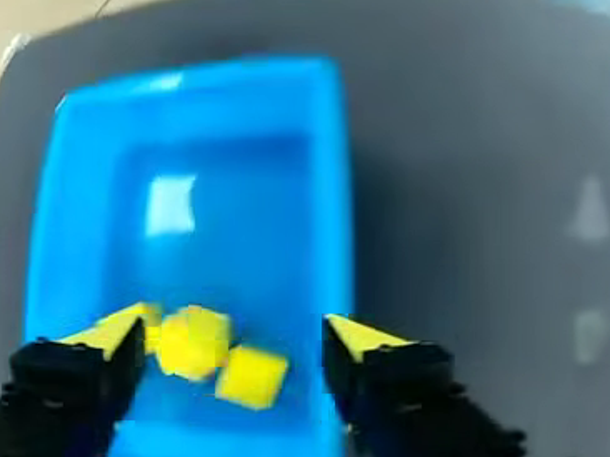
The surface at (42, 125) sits 24.5 cm from the camera.
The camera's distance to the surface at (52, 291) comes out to 16.3 cm.
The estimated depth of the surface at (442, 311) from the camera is 22.0 cm.
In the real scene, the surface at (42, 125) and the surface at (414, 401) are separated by 34.1 cm, point to point.
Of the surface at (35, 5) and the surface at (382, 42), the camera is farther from the surface at (35, 5).
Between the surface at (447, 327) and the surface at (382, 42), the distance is 22.2 cm.
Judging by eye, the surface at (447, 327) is 21.8 cm from the camera.
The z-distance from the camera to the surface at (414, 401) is 7.2 cm.
